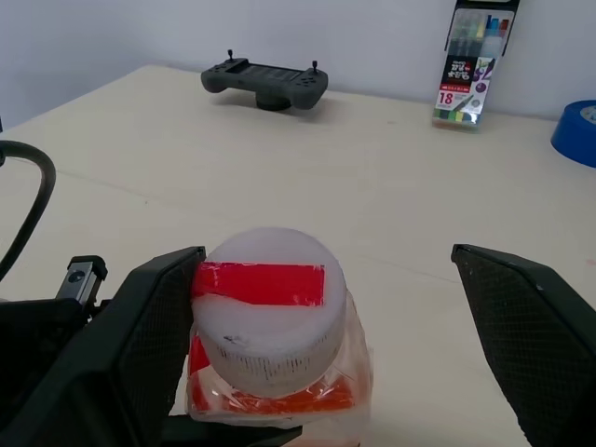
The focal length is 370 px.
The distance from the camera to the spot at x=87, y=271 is 139 millimeters.
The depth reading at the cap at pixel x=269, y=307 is 83 millimeters.
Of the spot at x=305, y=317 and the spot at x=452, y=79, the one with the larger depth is the spot at x=452, y=79.
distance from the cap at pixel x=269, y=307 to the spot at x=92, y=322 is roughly 35 millimeters
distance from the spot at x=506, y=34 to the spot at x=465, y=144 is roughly 157 millimeters
